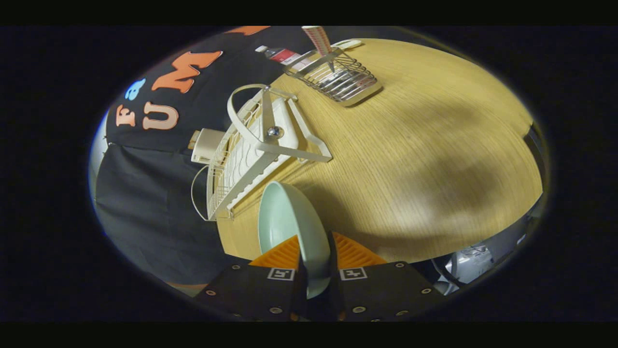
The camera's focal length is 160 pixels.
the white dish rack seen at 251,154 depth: 34.8cm
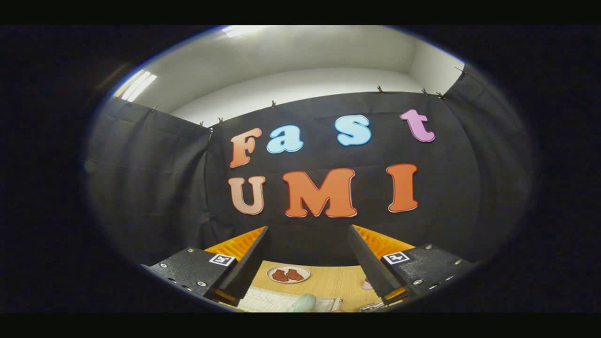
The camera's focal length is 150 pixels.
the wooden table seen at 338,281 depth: 40.4cm
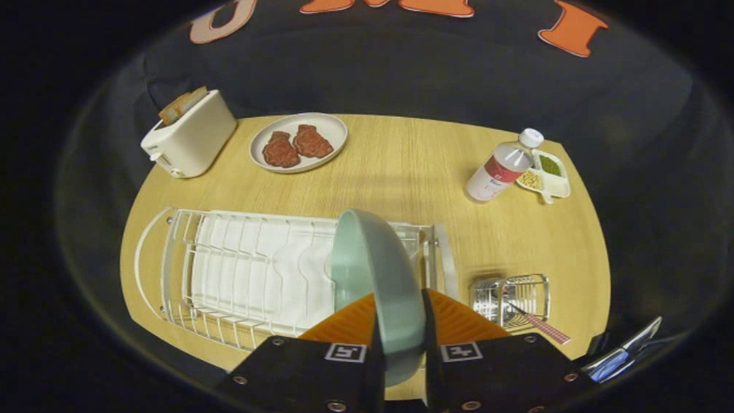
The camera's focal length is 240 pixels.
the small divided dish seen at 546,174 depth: 39.2cm
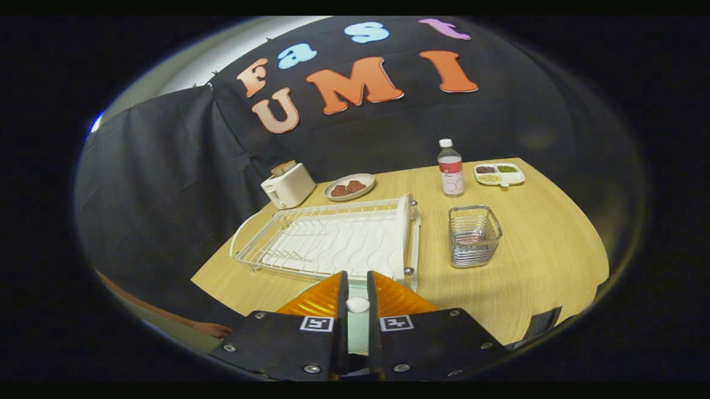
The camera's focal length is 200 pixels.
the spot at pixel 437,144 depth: 63.5cm
